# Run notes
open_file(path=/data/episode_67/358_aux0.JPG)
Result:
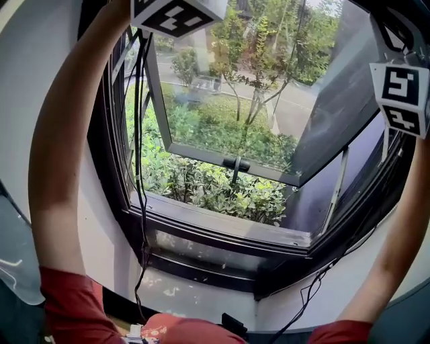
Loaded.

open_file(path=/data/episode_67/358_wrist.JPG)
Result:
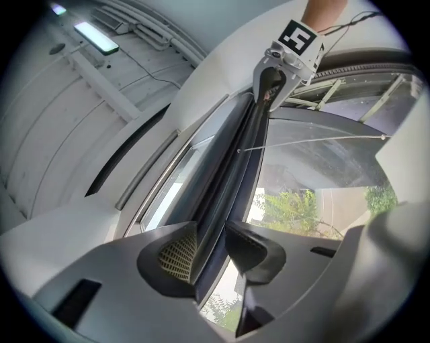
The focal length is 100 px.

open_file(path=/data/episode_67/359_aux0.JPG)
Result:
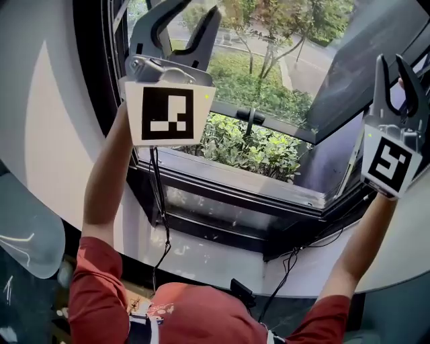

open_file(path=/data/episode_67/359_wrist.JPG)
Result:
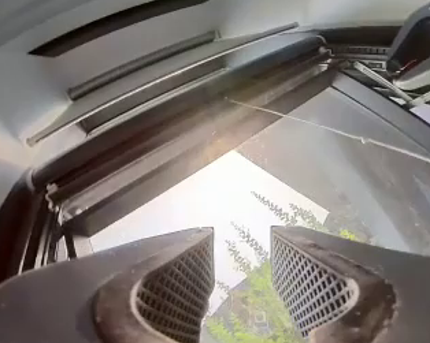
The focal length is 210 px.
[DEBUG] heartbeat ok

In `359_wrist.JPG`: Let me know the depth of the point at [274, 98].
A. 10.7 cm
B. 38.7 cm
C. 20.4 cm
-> B.
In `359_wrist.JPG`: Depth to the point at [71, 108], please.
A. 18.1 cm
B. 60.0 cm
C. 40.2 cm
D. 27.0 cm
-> B.
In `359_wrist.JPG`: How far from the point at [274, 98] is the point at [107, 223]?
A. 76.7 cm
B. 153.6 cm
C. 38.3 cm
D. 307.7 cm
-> C.
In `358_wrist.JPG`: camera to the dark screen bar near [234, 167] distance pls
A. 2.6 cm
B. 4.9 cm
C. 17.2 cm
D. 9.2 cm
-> C.
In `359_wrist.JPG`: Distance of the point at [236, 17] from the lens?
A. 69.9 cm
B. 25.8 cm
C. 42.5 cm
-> A.
